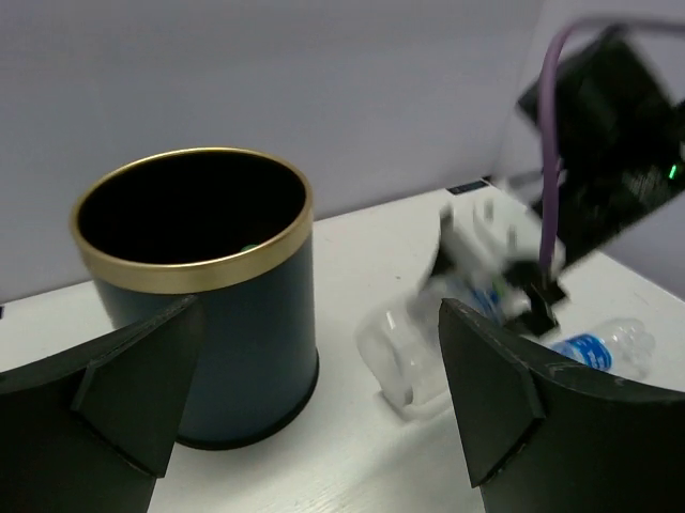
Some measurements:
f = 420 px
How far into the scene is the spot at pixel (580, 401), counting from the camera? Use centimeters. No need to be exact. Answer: Approximately 6 centimeters
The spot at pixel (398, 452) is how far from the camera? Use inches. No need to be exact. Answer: Approximately 19 inches
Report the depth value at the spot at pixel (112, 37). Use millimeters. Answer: Approximately 528 millimeters
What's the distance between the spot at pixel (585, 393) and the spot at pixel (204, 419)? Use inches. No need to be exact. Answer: Approximately 17 inches
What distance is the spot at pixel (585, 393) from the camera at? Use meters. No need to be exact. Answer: Approximately 0.06 meters
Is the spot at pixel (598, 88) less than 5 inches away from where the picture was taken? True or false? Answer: False
